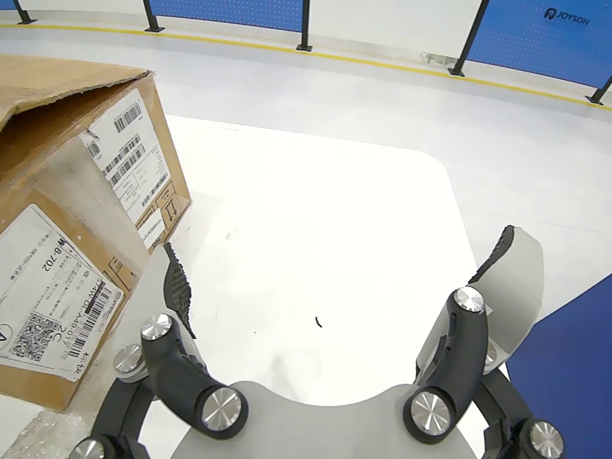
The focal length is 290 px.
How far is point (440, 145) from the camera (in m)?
1.791
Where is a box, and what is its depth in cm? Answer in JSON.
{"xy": [79, 186], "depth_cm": 20.5}
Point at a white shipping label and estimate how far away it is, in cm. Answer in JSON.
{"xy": [122, 142], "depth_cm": 23.9}
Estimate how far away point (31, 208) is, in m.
0.174
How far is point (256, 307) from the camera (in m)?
0.290
